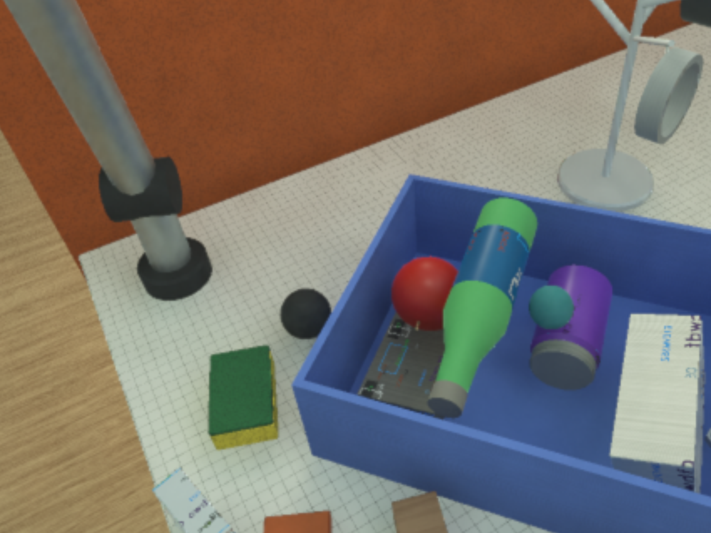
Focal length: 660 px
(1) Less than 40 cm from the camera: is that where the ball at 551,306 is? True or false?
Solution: false
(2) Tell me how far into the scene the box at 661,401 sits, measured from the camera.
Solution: 53.6 cm
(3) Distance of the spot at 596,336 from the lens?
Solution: 63.3 cm
